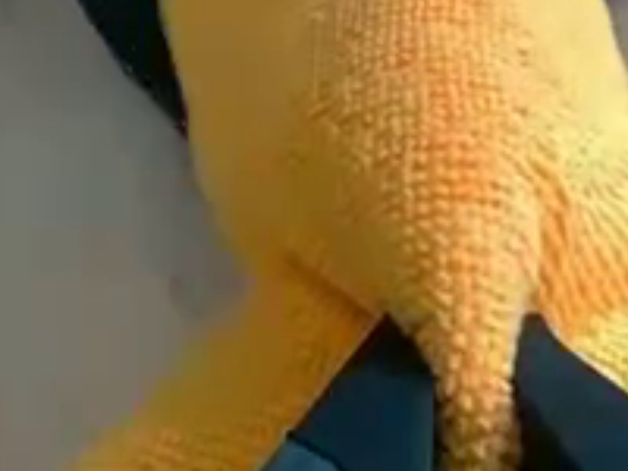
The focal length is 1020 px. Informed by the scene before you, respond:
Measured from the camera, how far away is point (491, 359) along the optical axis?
0.088 meters

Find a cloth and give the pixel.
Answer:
[384,64]

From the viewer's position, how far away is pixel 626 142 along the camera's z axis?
11.8cm

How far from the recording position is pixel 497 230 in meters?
0.099

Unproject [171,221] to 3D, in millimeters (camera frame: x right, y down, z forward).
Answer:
(-33, -4, 243)

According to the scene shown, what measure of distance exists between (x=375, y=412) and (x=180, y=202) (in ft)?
0.557

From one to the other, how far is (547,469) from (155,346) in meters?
0.167

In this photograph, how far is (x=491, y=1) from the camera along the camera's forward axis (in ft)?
0.398

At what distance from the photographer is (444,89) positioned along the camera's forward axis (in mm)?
110

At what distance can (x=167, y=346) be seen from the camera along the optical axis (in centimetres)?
23.1

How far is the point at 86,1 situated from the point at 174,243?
0.059 meters

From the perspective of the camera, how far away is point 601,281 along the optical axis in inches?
4.20

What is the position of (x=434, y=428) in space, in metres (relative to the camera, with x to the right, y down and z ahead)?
(0.010, 0.015, 0.079)

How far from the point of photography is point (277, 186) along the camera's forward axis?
11.8cm

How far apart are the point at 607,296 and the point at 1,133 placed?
19.1 centimetres
